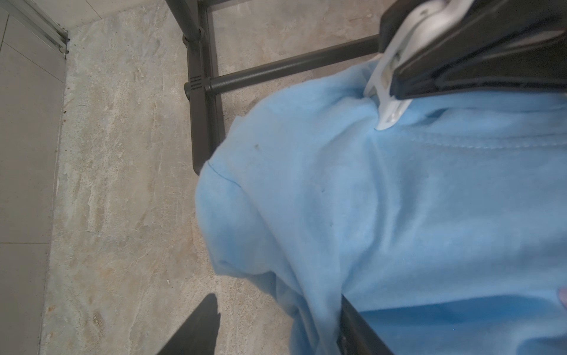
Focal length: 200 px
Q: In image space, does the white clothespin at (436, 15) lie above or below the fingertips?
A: The white clothespin at (436, 15) appears above the fingertips in the camera image.
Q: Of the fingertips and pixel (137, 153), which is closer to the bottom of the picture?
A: The fingertips are closer to the bottom edge than pixel (137, 153).
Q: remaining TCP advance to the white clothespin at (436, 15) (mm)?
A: It's 47 mm.
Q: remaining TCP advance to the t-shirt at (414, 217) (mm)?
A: It's 12 mm.
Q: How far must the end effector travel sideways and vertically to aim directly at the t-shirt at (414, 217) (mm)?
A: The move is 63 mm to the right and 35 mm up.
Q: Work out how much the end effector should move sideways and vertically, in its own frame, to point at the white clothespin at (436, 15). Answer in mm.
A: The alignment correction needed for the white clothespin at (436, 15) in gripper coordinates is 70 mm to the right and 111 mm up.
